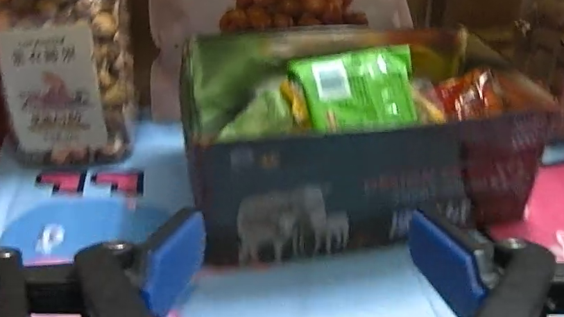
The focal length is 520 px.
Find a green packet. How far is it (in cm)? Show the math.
Position in the image: (361, 89)
Edges: (306, 97), (410, 84)
Size in the image = sqrt((410 - 306)^2 + (97 - 84)^2) = 105 px
Physical size: about 5.9 cm
Distance = focal length * physical size / size in the image = 520 * 5.9 / 105 = 29.2 cm
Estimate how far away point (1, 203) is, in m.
0.284
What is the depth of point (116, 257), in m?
0.091
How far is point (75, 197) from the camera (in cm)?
29.9
